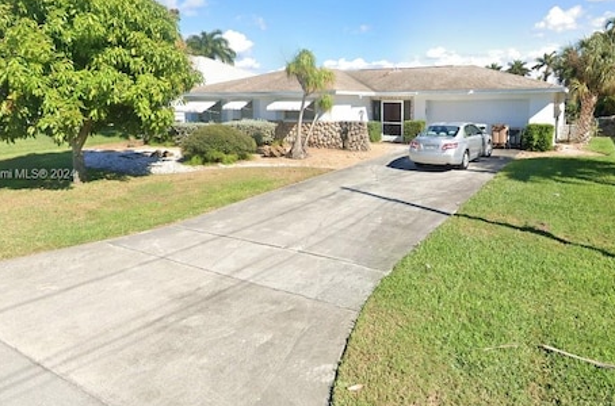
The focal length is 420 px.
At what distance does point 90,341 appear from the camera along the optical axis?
413 centimetres

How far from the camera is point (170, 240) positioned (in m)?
7.10

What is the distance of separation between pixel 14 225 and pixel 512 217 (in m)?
9.10

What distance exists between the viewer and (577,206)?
7.85m

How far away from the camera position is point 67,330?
14.2ft

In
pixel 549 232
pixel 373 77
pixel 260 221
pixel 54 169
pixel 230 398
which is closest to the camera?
pixel 230 398

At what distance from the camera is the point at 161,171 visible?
14405mm

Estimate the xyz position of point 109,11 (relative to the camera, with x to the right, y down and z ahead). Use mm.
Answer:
(-4608, -4501, 9875)

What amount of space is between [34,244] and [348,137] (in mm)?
13323

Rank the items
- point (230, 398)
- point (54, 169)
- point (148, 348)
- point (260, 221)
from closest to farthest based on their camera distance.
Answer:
point (230, 398), point (148, 348), point (260, 221), point (54, 169)

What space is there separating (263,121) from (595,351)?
18.0m

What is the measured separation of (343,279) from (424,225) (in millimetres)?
2691

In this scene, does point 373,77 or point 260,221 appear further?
point 373,77

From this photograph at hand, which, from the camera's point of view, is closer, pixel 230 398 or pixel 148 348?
pixel 230 398

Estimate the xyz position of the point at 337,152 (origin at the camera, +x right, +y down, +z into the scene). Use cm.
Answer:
(136, -222, 1789)

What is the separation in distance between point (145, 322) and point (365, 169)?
10.0m

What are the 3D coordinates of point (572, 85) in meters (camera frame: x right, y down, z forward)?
(13.76, -6.08, 20.35)

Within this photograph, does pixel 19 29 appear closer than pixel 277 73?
Yes

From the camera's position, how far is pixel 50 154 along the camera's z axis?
19.0 metres

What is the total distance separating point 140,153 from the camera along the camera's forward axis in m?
18.5

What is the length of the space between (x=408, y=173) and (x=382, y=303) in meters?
8.62

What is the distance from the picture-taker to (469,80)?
20.3 meters

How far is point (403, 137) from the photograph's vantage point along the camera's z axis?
68.5 ft
